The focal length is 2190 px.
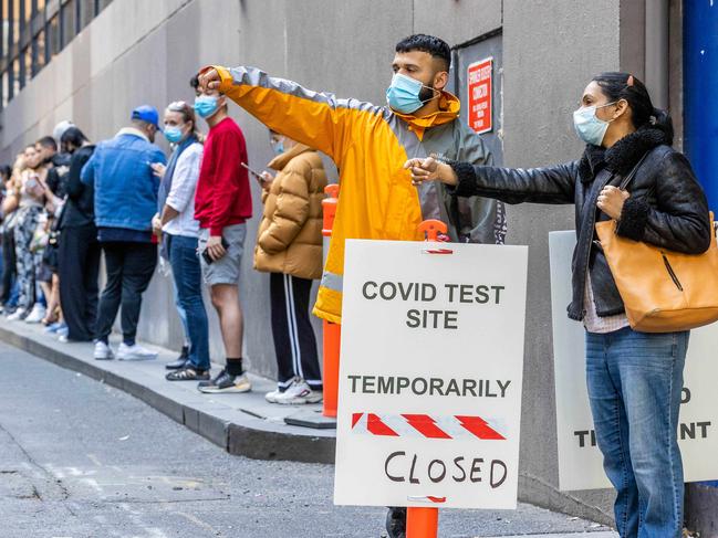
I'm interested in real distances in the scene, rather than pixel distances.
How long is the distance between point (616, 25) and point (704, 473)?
215 cm

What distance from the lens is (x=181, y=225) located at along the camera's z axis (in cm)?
1633

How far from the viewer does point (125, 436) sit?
14.2 meters

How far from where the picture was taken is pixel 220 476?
38.9ft

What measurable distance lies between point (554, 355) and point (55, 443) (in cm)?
612

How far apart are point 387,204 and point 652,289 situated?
1.46 metres

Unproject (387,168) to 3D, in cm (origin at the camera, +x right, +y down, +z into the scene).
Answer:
(11, -38, 823)

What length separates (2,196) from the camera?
34.3m

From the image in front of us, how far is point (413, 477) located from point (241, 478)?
4.21m

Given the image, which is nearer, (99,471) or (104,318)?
(99,471)

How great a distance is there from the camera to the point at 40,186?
2556cm

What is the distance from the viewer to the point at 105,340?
65.9 ft

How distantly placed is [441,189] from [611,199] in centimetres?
125

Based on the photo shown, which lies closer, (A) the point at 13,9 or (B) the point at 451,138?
(B) the point at 451,138

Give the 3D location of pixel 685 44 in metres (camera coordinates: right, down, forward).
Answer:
(1.36, -0.93, 9.09)

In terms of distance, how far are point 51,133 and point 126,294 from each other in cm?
2042

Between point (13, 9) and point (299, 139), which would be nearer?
point (299, 139)

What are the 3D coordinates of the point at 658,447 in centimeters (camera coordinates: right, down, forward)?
(100, 60, 729)

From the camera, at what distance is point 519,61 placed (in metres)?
10.5

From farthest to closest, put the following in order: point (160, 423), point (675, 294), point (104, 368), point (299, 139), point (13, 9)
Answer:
point (13, 9) > point (104, 368) > point (160, 423) > point (299, 139) > point (675, 294)

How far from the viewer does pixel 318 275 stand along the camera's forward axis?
1422 cm

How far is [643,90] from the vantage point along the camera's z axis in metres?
7.49

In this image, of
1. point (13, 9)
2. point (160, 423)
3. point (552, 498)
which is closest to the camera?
point (552, 498)
